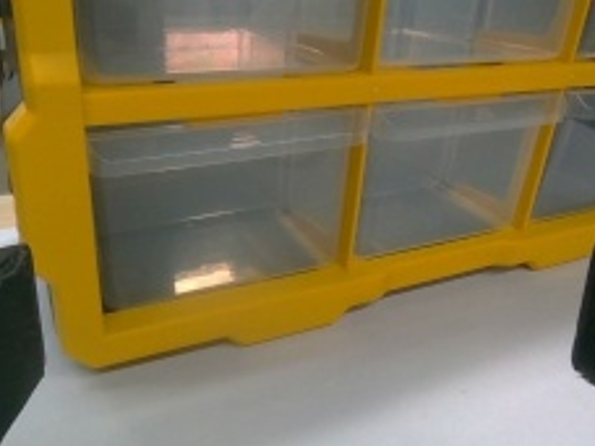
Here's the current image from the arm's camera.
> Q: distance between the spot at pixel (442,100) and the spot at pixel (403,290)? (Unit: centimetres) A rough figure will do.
11 centimetres
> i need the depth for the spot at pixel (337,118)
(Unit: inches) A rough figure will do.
9 inches
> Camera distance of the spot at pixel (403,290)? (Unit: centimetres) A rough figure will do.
31 centimetres
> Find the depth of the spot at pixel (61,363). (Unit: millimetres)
236 millimetres
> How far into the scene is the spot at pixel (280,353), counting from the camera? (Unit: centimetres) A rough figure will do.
26 centimetres
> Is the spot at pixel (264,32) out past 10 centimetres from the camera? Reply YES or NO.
YES
